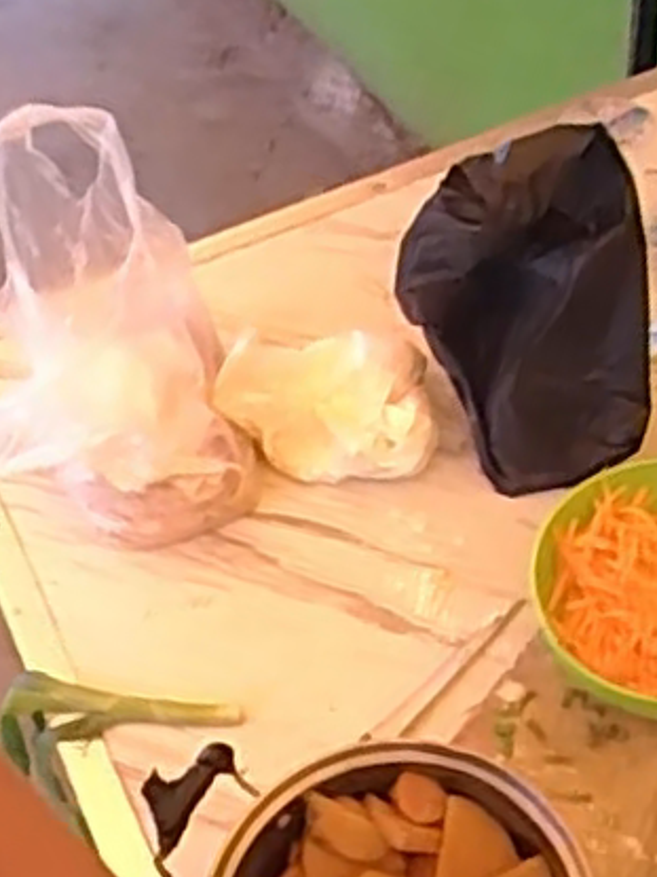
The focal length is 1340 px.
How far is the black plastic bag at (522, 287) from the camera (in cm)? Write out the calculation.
Edge pixels: (529, 134), (526, 496)
Real size ≈ 22.7 cm
Size in the image = √((529 - 526)² + (496 - 134)²) = 362 px
Distance = focal length · real size / size in the image = 1340 · 22.7 / 362 = 84.0 cm
